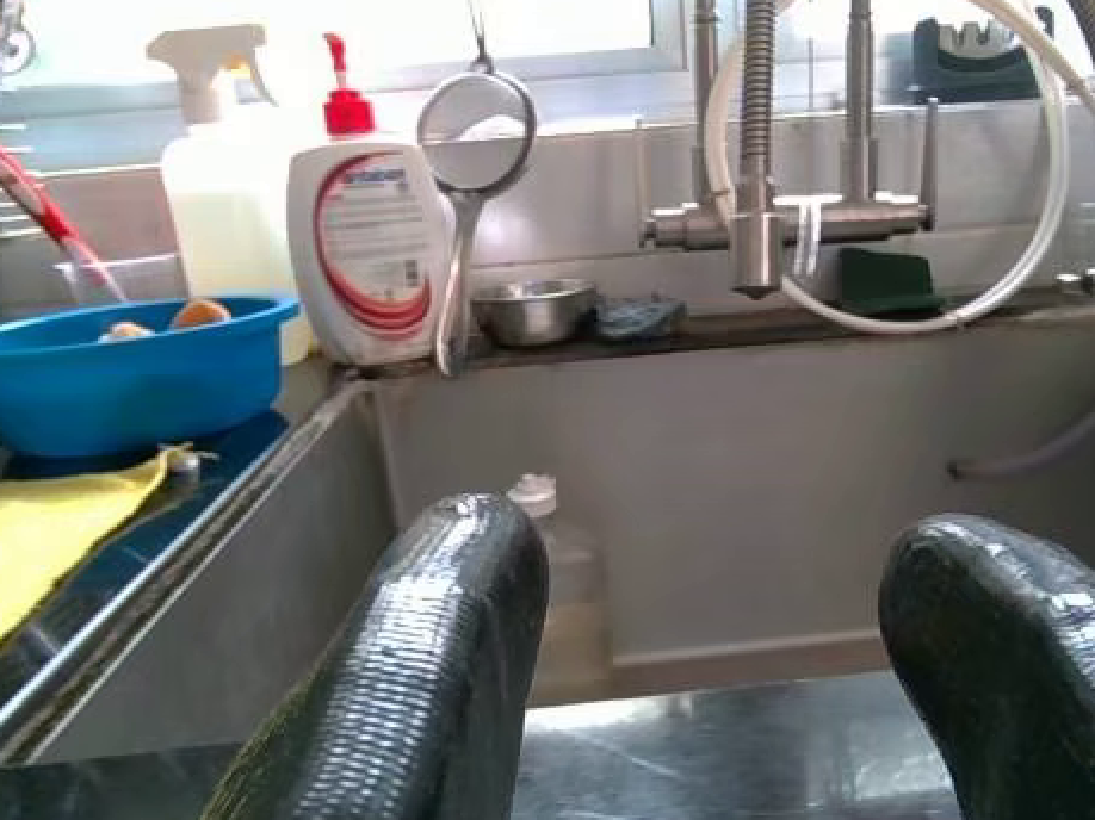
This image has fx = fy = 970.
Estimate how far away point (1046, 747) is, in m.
0.07
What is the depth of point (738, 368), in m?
0.60
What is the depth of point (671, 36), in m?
0.67
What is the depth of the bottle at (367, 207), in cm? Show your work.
Real size ~ 15.1 cm
Edges: (367, 101), (367, 363)
Size in the image = 363 - 101 = 262 px
Distance from the camera = focal length * real size / size in the image = 970 * 15.1 / 262 = 55.9 cm
